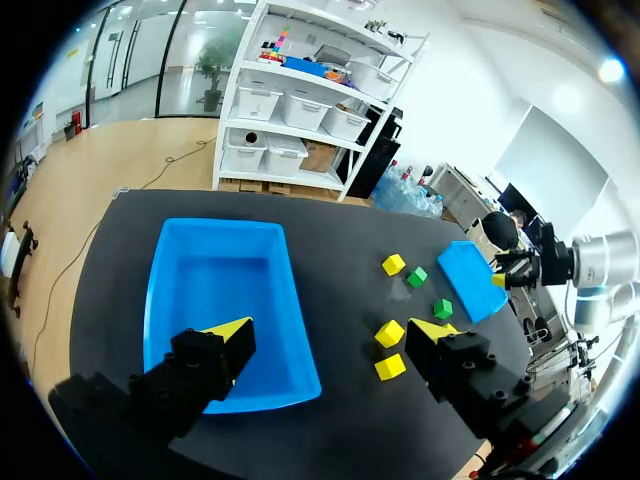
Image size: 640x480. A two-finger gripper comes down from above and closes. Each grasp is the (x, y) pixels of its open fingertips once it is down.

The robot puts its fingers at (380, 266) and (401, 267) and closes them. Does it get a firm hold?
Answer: Yes

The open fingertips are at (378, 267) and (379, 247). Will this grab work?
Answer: No

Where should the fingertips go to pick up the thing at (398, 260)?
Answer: [[388, 254], [398, 282]]

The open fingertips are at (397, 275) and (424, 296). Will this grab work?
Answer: No

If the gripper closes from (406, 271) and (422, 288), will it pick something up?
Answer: Yes

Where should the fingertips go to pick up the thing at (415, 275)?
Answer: [[406, 271], [422, 287]]

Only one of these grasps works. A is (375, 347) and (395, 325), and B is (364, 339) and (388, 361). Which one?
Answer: A

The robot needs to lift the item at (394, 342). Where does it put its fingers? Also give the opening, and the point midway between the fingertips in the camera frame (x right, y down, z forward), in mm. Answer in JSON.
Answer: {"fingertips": [[374, 325], [396, 346]], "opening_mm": 52, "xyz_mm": [91, 148, 310]}

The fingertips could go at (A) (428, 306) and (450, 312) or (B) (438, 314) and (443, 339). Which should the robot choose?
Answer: A

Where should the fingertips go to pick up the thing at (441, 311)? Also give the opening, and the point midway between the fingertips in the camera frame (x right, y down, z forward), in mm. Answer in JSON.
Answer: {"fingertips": [[435, 297], [439, 324]], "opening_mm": 72, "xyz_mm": [234, 143, 399]}

